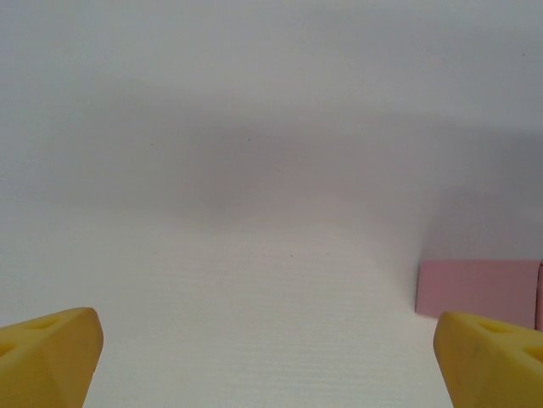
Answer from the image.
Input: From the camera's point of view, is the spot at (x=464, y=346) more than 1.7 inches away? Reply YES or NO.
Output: YES
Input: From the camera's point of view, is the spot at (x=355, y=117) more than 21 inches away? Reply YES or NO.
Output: NO
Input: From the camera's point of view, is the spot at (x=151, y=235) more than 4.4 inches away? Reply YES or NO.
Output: YES
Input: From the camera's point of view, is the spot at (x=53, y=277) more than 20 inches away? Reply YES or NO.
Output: NO
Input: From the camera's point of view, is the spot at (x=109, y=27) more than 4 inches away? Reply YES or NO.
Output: YES
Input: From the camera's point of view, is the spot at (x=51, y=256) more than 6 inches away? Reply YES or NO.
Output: YES
